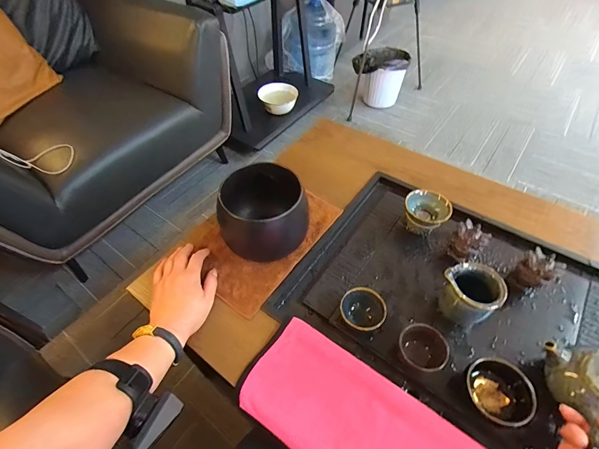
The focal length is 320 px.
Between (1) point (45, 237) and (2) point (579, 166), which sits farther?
(2) point (579, 166)

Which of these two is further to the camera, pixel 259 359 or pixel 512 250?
pixel 512 250

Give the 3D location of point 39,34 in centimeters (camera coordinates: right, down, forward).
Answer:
(-100.3, -73.2, 119.1)

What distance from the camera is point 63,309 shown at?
0.973 meters

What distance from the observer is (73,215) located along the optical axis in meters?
1.092

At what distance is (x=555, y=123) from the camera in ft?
5.471

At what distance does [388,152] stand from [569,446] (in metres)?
0.554

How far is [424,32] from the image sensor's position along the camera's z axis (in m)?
2.253

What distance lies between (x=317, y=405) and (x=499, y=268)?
376mm

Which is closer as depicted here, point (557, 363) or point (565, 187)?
point (557, 363)

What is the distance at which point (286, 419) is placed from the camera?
39.4 cm

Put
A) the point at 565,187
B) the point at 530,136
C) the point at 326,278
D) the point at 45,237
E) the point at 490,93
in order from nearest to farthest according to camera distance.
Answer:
the point at 326,278
the point at 45,237
the point at 565,187
the point at 530,136
the point at 490,93

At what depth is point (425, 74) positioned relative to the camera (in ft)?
6.431

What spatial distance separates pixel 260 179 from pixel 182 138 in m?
0.766

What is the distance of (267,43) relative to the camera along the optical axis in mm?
2024

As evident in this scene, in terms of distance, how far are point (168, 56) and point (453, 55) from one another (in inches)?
70.84

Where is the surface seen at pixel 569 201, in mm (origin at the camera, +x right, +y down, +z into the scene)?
(1100, -93, 1356)

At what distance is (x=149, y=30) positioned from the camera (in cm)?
116.0

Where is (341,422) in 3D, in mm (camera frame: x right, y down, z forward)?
(52, 244, 390)

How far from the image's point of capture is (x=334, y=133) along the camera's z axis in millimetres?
762

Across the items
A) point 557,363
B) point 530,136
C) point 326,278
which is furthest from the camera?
point 530,136

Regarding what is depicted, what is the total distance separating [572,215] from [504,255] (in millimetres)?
181

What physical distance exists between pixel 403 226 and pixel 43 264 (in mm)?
1227
